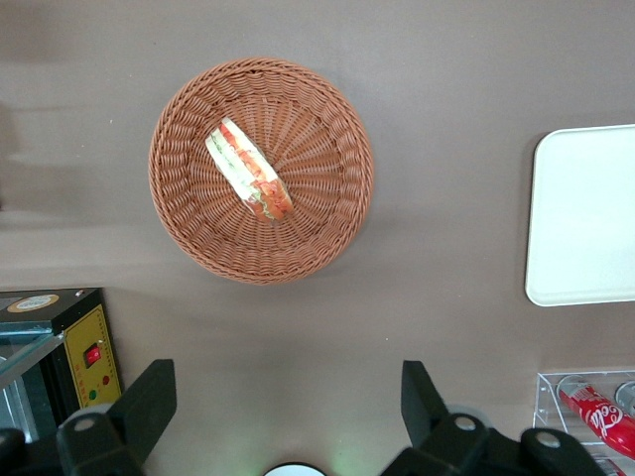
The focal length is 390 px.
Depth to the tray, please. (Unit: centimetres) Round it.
Roughly 56 cm
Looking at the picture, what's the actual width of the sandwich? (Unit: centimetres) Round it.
Roughly 5 cm
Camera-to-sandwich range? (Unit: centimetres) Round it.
Roughly 45 cm
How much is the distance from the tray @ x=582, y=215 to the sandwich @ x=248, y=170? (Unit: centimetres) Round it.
Roughly 49 cm
